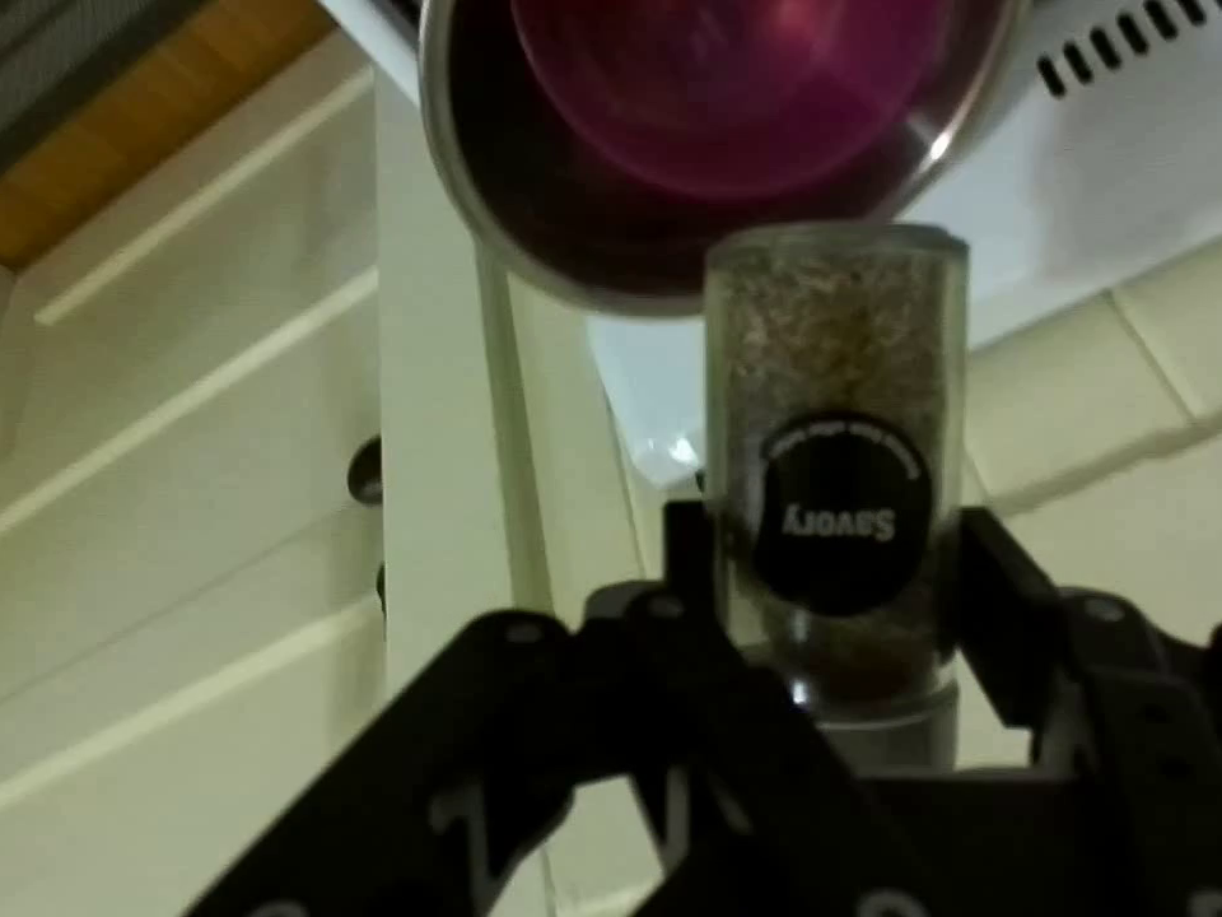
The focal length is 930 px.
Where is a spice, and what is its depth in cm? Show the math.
Position in the image: (838, 344)
Edge pixels: (707, 494), (959, 499)
Apparent size = √((959 − 707)² + (499 − 494)²) = 252 px
Physical size ≈ 3.9 cm
Distance from the camera = focal length × physical size ÷ apparent size = 930 × 3.9 ÷ 252 = 14.4 cm
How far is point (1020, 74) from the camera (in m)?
0.38
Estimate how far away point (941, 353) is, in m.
0.14
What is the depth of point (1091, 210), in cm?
36.0
